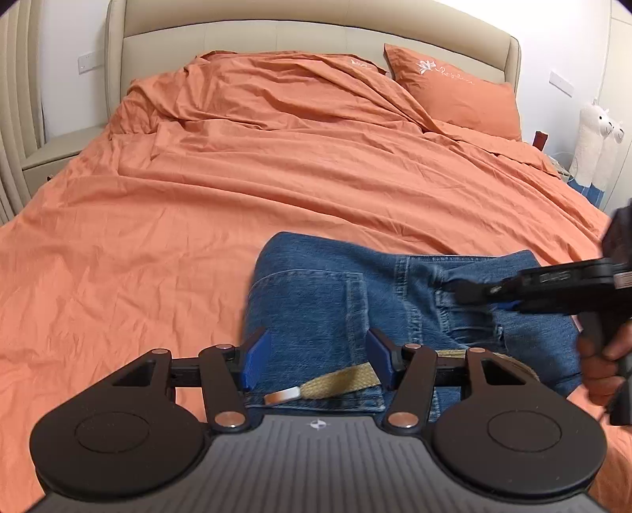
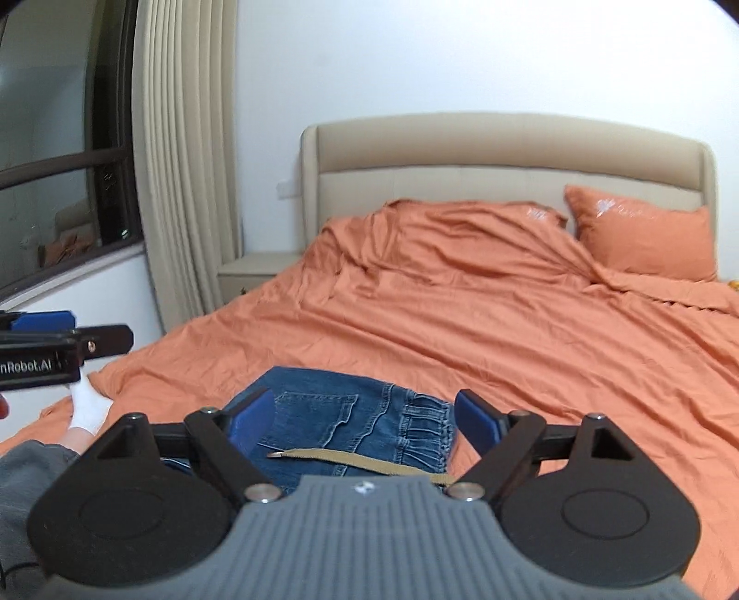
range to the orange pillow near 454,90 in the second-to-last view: 92.8 cm.
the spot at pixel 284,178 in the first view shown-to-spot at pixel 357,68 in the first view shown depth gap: 32.9 cm.
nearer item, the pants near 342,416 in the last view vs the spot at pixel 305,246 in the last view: The pants near 342,416 in the last view.
